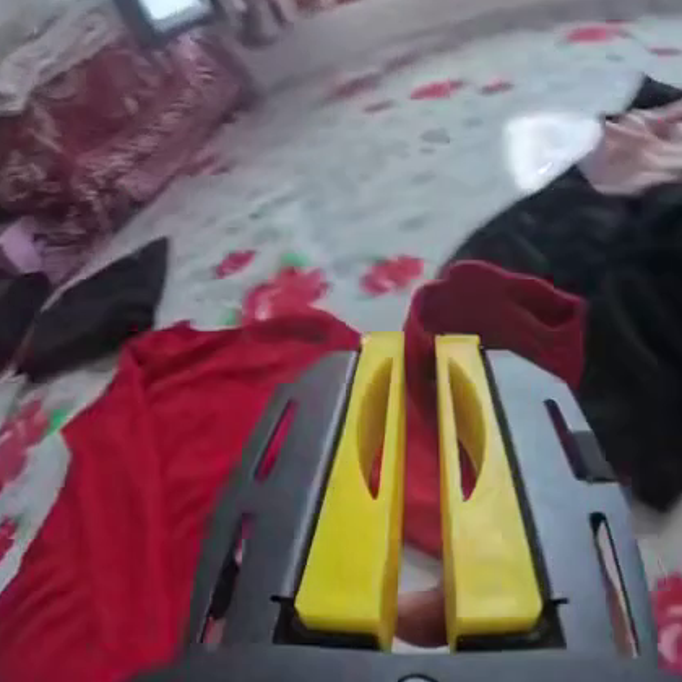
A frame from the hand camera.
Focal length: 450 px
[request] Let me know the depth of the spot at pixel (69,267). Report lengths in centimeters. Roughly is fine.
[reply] 112
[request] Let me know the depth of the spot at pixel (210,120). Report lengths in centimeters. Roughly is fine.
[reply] 152
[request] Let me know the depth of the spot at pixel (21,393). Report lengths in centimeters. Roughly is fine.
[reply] 75
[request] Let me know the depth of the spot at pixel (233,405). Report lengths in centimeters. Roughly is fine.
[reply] 48
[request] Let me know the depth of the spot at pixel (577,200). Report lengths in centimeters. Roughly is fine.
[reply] 46
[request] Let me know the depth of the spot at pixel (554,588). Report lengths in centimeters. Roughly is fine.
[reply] 6
